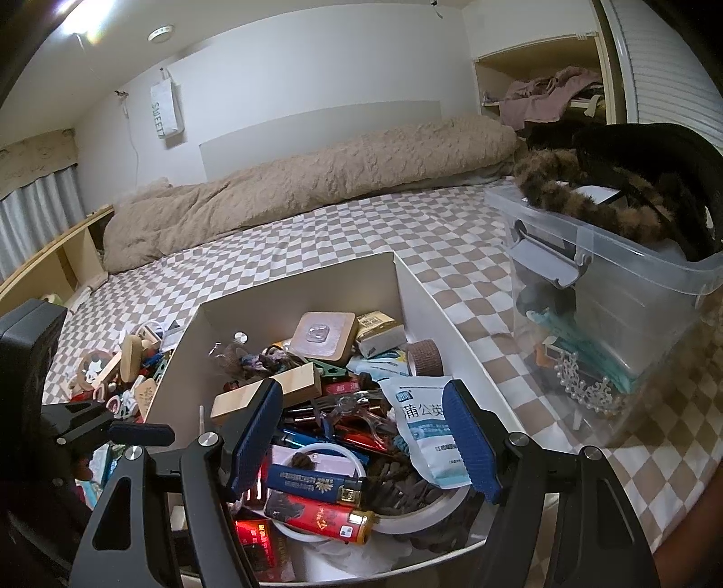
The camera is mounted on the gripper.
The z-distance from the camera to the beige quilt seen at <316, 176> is 34.9 inches.
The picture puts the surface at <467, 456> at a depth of 3.4 inches.
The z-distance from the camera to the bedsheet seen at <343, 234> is 28.2 inches.
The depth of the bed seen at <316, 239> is 28.3 inches.
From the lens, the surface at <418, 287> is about 10.4 inches away.
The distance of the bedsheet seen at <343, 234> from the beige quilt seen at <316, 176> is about 13.4 inches.
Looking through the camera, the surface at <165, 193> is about 36.7 inches away.
